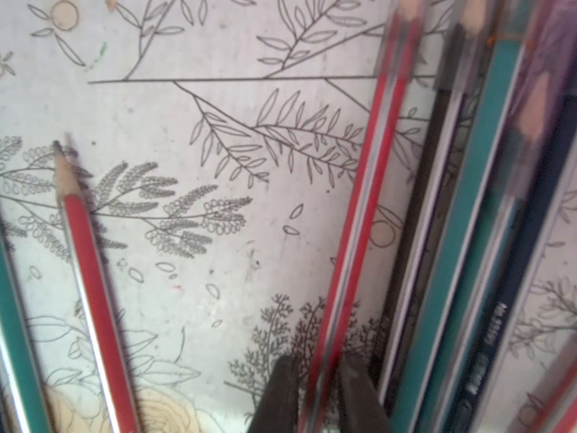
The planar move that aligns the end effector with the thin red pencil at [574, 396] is 0.071 meters to the right and 0.001 meters down.
